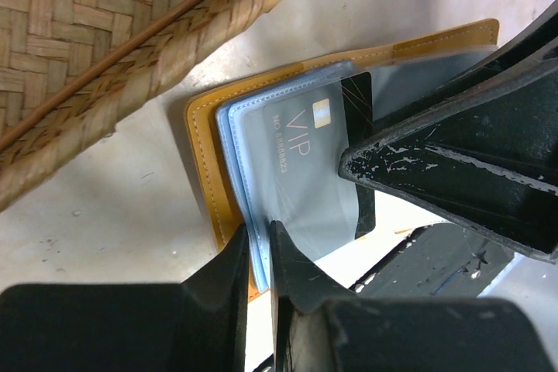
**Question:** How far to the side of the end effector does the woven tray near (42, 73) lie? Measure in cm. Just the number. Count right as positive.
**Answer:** -6.7

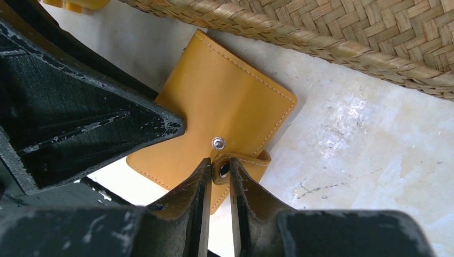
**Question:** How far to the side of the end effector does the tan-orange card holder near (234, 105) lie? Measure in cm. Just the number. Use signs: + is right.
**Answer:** +0.8

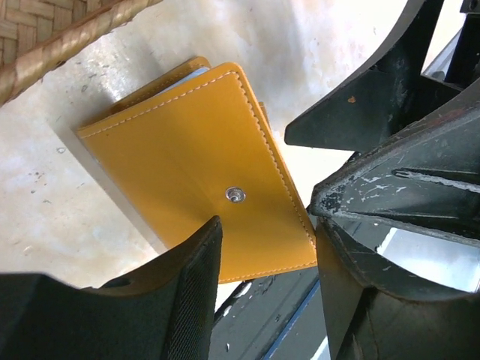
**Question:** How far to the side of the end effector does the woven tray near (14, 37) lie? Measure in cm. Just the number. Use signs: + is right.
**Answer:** -9.7

